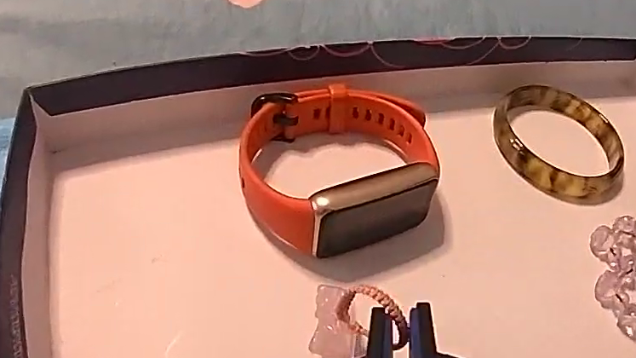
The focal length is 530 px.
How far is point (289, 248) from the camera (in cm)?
16.2
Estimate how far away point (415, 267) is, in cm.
16.8
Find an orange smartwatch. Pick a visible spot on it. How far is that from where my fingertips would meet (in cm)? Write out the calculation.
Where the fingertips would meet: pixel (394, 324), depth ≈ 13.1 cm
Orange smartwatch: pixel (358, 212), depth ≈ 15.2 cm
Forward = object depth - fingertip depth = 15.2 - 13.1 = 2.1 cm
Right of the fingertips ≈ -1.1 cm
Down from the fingertips ≈ -2.7 cm
Straight-line distance = sqrt(forward^2 + right^2 + down^2) = sqrt(2.1^2 + (-1.1)^2 + (-2.7)^2) = 3.6 cm
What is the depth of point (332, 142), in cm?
19.5
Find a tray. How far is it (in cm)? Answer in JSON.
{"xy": [151, 320], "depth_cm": 13.6}
